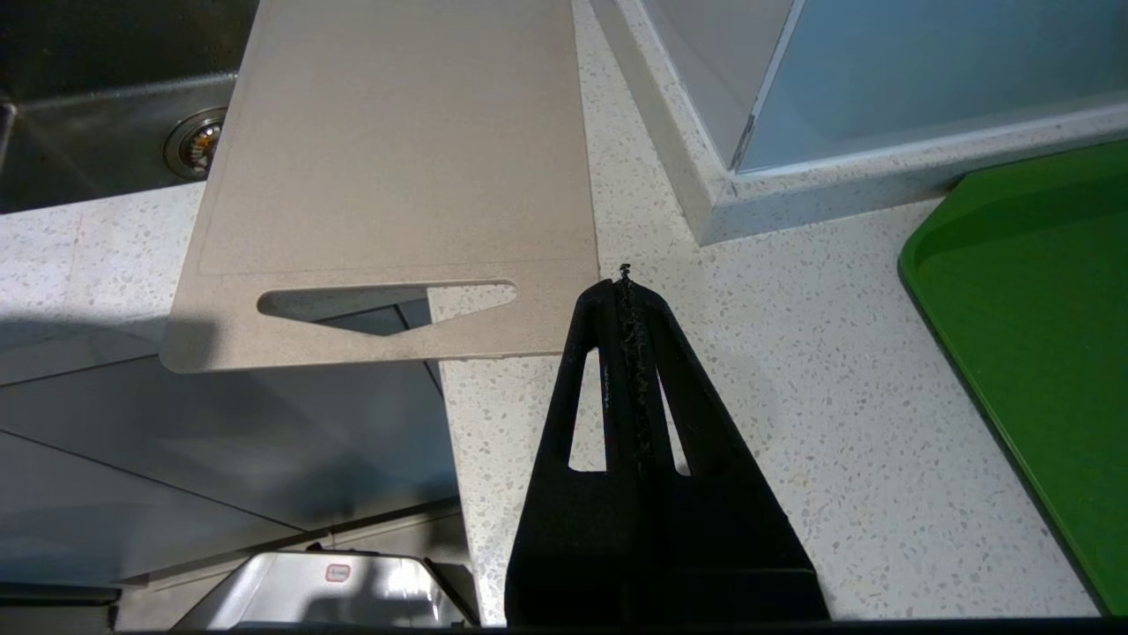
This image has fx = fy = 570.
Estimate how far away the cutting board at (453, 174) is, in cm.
38.0
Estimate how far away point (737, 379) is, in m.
0.323
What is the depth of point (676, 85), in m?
0.361
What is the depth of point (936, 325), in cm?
33.1
